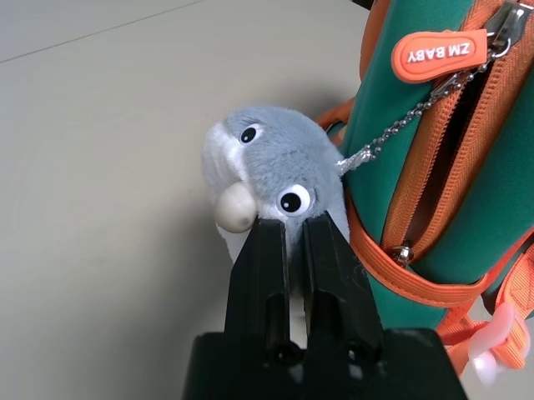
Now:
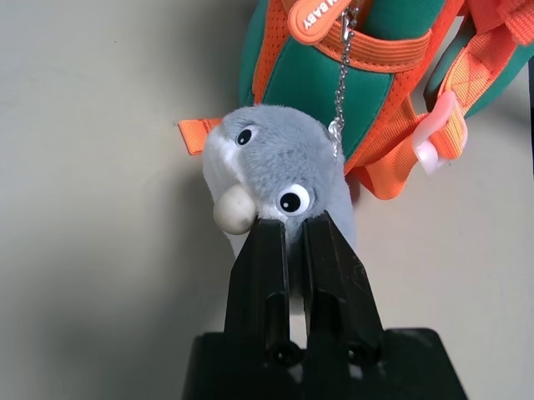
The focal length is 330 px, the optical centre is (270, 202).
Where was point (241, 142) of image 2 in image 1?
moved
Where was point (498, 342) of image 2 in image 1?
out of view
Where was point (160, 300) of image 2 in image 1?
out of view
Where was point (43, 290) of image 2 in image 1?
out of view
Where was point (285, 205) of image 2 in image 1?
moved
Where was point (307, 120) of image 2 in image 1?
moved
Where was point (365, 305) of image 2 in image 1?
on the gripper
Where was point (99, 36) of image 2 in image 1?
[171, 191]
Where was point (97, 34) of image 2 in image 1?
[169, 189]
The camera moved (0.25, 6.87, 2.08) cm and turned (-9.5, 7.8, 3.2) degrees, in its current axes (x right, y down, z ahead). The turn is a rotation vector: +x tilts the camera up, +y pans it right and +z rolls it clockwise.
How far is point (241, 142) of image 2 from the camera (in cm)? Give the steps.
Match in image 1: it moved, so can't triangulate
Depth by eye ≈ 11.9 cm
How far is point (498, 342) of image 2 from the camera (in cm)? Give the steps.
Match in image 1: out of view, so can't triangulate
Depth by eye ≈ 19.7 cm
